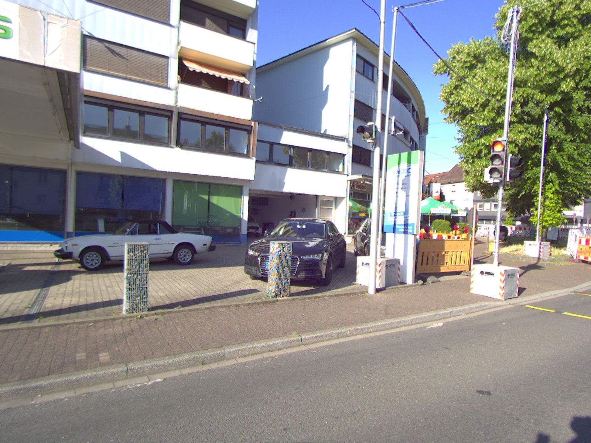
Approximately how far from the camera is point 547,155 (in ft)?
51.3

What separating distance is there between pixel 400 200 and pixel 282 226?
3.32 m

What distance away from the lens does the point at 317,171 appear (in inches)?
808

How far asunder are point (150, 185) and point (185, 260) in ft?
22.6

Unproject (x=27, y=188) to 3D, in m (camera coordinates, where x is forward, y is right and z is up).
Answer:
(14.07, -10.11, 1.19)

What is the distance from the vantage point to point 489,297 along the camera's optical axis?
7.33m

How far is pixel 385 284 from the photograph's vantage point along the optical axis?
314 inches

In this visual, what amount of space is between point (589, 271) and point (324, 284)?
9856mm

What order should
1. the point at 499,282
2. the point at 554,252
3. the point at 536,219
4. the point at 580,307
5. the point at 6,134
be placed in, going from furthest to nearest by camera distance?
1. the point at 536,219
2. the point at 554,252
3. the point at 6,134
4. the point at 499,282
5. the point at 580,307

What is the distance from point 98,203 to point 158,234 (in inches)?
260

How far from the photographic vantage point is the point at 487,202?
209 feet

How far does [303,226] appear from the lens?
37.3ft

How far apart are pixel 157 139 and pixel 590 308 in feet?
50.1

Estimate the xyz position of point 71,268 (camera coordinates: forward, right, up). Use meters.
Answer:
(9.24, -5.58, -1.13)

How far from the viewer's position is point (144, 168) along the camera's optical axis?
1600cm

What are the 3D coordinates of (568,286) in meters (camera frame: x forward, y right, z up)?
(9.32, 7.17, -1.65)

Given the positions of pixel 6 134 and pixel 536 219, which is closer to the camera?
pixel 6 134

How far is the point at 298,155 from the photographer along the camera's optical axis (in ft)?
79.4

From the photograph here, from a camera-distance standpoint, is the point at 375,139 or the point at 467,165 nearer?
the point at 375,139

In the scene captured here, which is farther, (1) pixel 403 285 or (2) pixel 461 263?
(2) pixel 461 263

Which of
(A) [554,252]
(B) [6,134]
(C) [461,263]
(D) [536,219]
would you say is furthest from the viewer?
(D) [536,219]

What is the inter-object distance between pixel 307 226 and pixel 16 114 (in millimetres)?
8950

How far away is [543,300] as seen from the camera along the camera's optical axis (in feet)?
23.9
